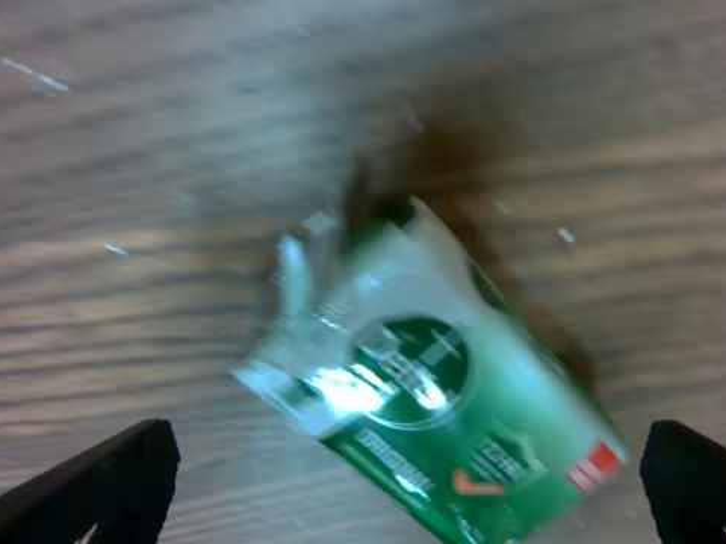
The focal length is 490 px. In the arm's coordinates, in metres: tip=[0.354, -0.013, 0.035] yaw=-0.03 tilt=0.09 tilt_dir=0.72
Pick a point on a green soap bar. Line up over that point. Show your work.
Green soap bar: pixel (428, 387)
Where the gripper would land: (398, 409)
Offset right in the image ≈ 0.007 m
Offset up in the image ≈ 0.005 m
Image right, in the arm's axes = (cos(yaw), sin(yaw)) = (cos(-0.03), sin(-0.03)) = (1.000, -0.030)
Image up, in the arm's axes = (-sin(yaw), cos(yaw)) = (0.030, 1.000)
Move = offset right * image right + offset up * image up = 0.007 * (1.000, -0.030) + 0.005 * (0.030, 1.000) = (0.007, 0.005) m
Target = tip + move = (0.354, -0.013) + (0.007, 0.005) = (0.361, -0.008) m
Length of the move = sqrt(0.007^2 + 0.005^2) = 0.009 m
Lined up already (within 0.02 m)? 0.009 < 0.02, so yes
